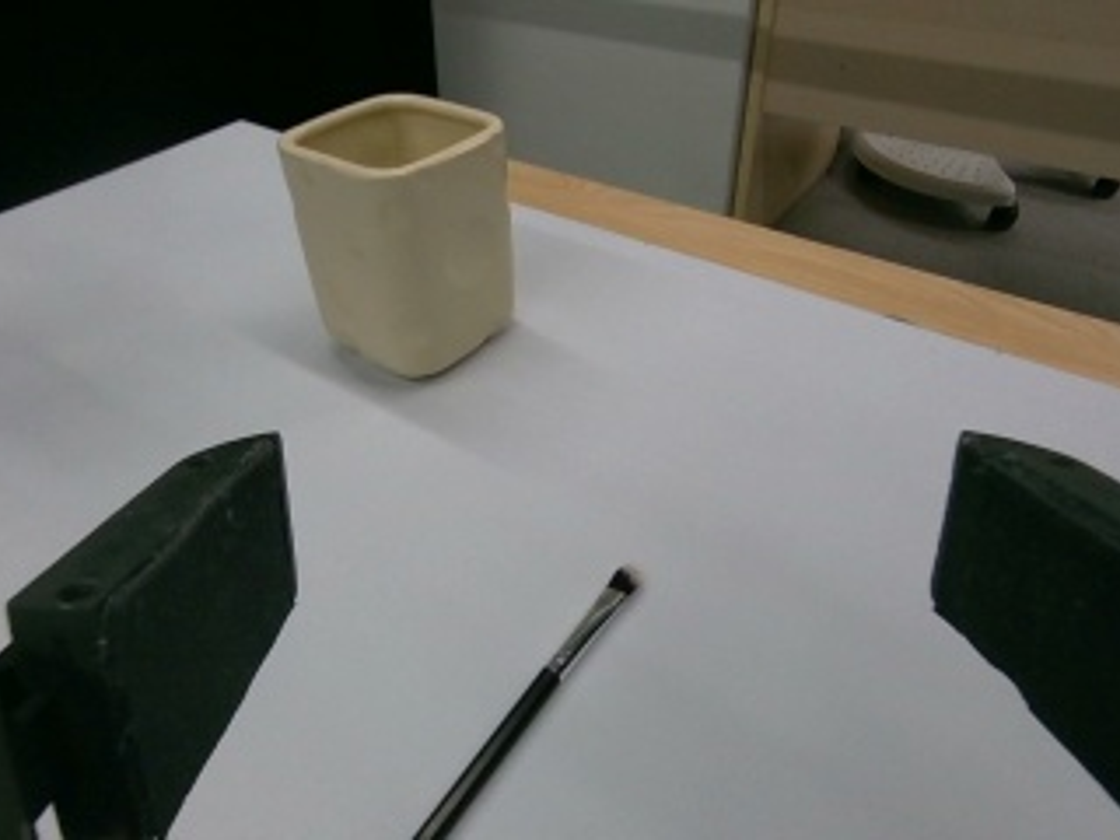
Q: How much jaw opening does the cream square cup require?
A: 96 millimeters
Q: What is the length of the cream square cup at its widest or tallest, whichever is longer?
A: 136 millimeters
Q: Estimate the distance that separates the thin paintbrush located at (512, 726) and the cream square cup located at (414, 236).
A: 194 millimeters
